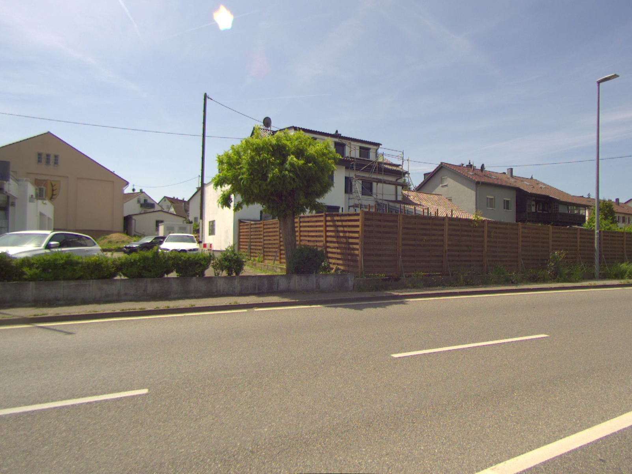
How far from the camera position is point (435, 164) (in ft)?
140

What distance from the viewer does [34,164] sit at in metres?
45.8

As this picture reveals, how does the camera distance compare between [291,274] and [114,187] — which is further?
[114,187]

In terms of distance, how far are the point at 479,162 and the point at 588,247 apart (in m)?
27.9

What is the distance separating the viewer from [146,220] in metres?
57.1

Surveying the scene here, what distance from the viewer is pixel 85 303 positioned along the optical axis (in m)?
7.99

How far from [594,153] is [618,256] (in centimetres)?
516

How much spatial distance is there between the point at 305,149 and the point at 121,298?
530 centimetres

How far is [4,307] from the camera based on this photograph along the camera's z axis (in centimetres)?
752

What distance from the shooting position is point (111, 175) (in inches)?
1966

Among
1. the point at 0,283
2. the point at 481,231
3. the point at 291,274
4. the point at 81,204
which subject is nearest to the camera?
the point at 0,283

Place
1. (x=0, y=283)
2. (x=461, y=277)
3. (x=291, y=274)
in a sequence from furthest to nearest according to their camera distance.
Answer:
1. (x=461, y=277)
2. (x=291, y=274)
3. (x=0, y=283)

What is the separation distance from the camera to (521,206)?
41031mm

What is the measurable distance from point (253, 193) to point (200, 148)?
1773 cm

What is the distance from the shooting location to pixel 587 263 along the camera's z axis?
16.0m

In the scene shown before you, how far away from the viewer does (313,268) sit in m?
10.7

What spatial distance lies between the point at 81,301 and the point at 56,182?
47038 mm

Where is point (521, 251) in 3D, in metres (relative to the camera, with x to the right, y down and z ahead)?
(7.75, 0.54, 14.25)

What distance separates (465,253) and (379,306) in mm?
5741

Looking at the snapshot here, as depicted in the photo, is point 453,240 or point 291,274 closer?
point 291,274

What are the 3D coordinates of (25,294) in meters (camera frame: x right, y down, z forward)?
(-5.69, 1.10, 7.95)

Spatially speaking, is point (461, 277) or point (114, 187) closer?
point (461, 277)

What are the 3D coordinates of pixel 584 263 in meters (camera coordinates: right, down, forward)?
(11.36, 1.07, 15.83)
